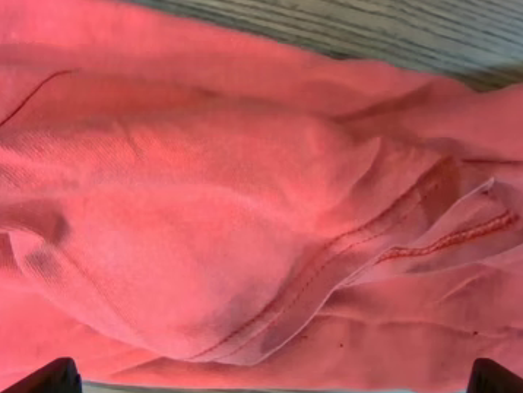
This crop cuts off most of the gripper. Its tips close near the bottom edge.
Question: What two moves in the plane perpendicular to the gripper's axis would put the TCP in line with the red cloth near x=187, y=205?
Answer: left: 1.2 inches, up: 0.2 inches

